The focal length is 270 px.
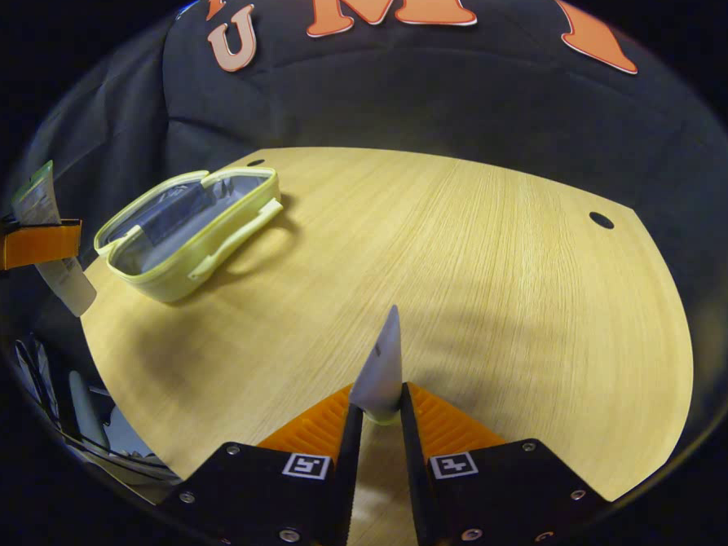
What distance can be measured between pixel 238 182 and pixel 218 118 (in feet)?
1.803

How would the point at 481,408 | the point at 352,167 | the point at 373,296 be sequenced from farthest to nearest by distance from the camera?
the point at 352,167 > the point at 373,296 > the point at 481,408

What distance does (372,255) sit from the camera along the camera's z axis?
12.42 inches

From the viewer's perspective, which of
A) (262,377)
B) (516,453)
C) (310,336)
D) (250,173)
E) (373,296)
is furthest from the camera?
(250,173)

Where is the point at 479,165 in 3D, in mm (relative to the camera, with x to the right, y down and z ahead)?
(252, -270, 496)

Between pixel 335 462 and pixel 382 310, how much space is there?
187mm

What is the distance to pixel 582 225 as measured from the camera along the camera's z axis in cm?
32.3

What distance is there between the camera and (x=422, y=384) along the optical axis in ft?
0.631

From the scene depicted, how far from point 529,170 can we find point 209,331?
0.655 metres

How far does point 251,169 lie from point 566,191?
630 mm

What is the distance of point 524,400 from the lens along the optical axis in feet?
0.537

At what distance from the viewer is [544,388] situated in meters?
0.167

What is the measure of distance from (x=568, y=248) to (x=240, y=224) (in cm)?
45.7

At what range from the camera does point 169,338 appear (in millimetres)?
245

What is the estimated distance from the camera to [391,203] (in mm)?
403

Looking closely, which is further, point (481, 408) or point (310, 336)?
point (310, 336)

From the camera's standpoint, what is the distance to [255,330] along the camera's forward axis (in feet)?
0.819

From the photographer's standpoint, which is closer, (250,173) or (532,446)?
(532,446)

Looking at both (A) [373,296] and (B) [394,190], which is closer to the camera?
(A) [373,296]

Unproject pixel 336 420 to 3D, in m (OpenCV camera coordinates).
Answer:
(-0.014, 0.077, 0.104)

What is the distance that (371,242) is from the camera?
0.334m

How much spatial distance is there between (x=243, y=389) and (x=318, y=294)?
0.448ft

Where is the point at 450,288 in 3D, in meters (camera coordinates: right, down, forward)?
(0.090, 0.018, 0.265)
